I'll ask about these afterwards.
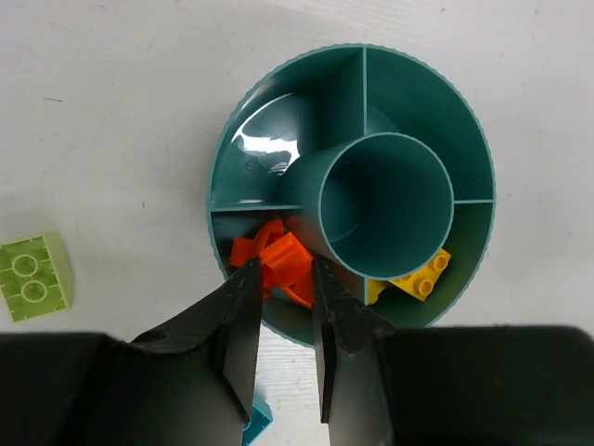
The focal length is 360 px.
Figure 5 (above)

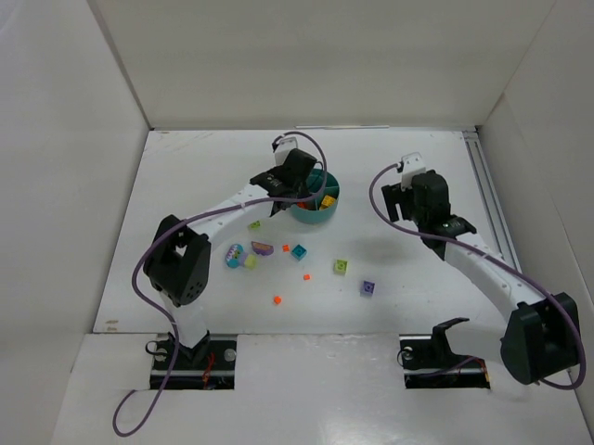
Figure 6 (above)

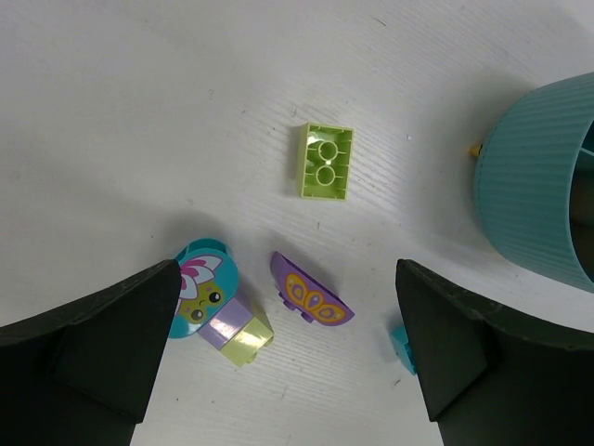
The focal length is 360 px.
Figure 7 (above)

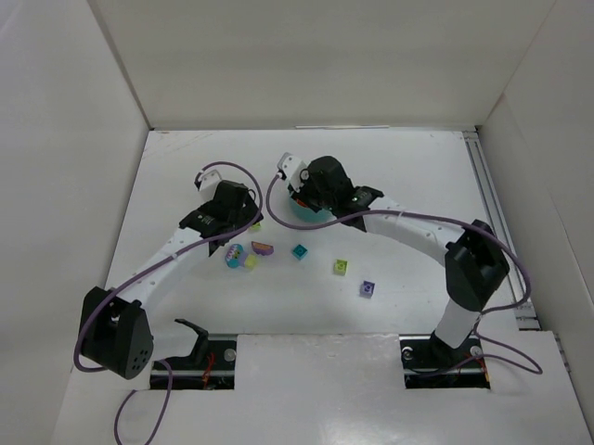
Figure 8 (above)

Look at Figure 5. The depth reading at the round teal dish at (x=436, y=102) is 7.6 in.
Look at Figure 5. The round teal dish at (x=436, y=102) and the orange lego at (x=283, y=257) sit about 4.7 in from each other.
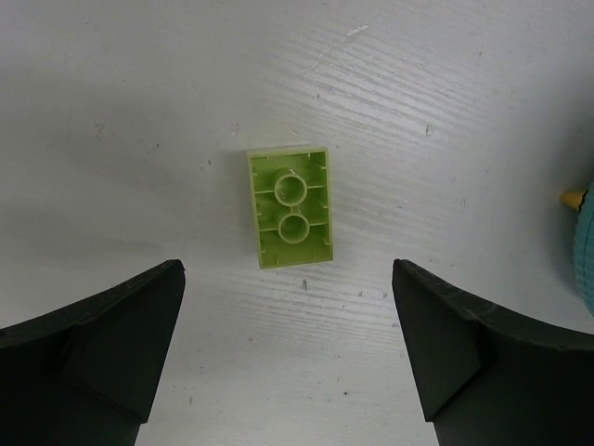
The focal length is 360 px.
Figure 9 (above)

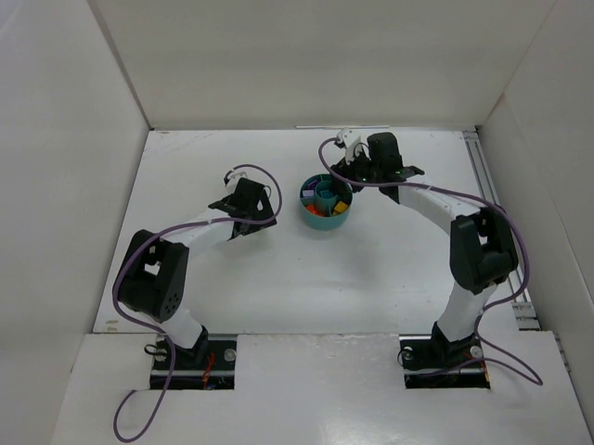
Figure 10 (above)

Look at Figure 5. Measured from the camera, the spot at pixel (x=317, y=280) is 4.6 in away.
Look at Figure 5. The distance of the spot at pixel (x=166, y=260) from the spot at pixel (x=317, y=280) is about 6.4 in.
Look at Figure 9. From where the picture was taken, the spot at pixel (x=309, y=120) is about 6.3 in away.
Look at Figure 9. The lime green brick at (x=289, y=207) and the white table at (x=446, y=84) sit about 3.6 in from each other.
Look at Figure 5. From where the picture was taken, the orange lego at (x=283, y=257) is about 6.1 in away.
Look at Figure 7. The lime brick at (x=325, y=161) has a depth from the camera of 9.3 in.
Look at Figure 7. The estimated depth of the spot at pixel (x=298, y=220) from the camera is 10.2 in.
